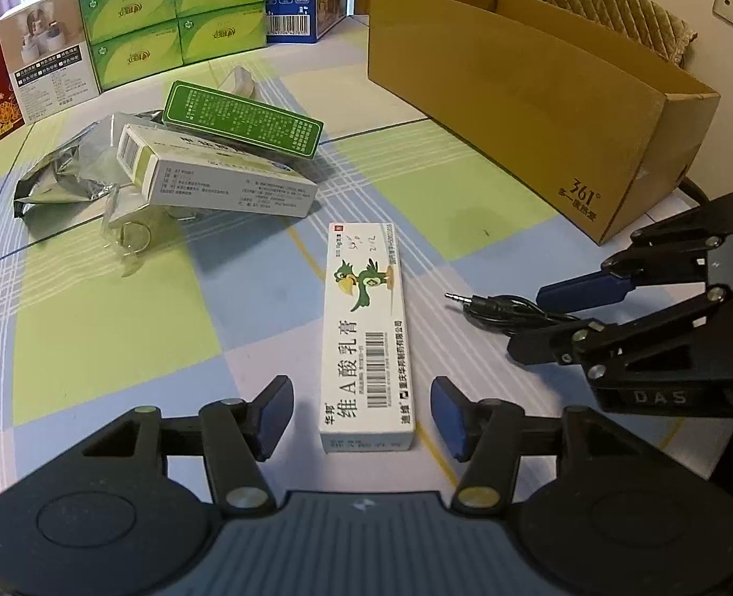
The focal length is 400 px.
How far away does the spot at pixel (284, 176) sit from the point where this was shot in centimetres? Return JSON. Answer: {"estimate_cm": 24.7}
Could you estimate how far the spot at pixel (521, 475) is from the camera in centimetres? Return JSON. Answer: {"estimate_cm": 16.5}
Need depth of the spot at pixel (631, 365) from the camera. Use centimetres. Return JSON. Answer: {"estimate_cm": 11.9}
Camera-to-spot at pixel (324, 61) range in centimetres? Return JSON. Answer: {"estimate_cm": 47.3}
